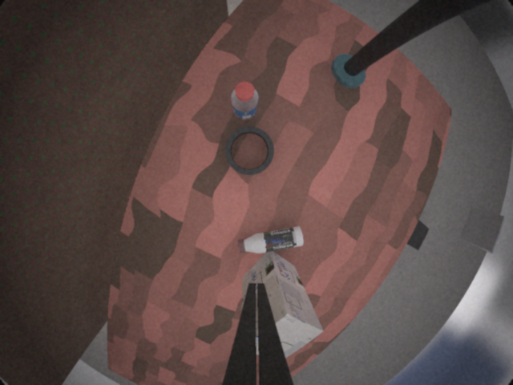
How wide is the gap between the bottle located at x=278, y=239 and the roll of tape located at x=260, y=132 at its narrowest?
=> 126 millimetres
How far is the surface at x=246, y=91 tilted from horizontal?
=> 0°
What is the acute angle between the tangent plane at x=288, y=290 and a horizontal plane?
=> 90°
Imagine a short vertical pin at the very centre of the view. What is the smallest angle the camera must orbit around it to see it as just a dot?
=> 10°
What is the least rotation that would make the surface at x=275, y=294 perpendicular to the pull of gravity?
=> 90°
